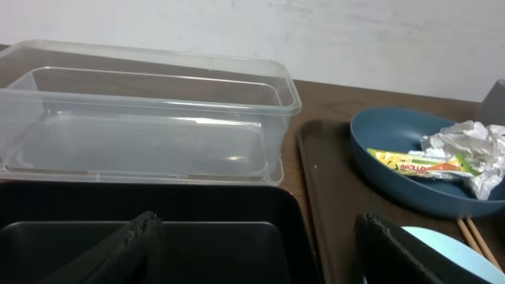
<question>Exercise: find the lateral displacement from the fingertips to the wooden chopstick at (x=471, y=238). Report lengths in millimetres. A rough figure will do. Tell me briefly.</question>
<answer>227 mm right, approximately.</answer>
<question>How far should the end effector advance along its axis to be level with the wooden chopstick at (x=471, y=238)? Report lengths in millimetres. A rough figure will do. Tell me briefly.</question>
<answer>About 153 mm, forward only.</answer>
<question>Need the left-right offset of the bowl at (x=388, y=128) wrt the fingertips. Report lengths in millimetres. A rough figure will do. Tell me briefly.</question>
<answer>Looks like 202 mm right.</answer>
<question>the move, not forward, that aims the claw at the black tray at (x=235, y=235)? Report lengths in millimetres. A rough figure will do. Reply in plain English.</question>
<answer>20 mm left and 147 mm down in the gripper's own frame.</answer>
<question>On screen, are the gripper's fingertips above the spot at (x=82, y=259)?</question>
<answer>Yes.</answer>
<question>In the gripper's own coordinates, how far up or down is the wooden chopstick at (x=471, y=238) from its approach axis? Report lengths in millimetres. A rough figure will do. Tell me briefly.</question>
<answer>Looks like 174 mm down.</answer>
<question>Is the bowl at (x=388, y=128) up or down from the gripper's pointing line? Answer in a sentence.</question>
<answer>In the end effector's frame, pointing straight at the bowl at (x=388, y=128) requires the gripper to move down.</answer>
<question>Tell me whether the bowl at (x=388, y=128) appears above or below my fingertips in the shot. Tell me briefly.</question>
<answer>The bowl at (x=388, y=128) appears above the fingertips in the shot.</answer>
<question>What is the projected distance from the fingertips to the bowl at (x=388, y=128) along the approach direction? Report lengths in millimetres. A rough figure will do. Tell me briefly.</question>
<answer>Around 330 mm to go.</answer>
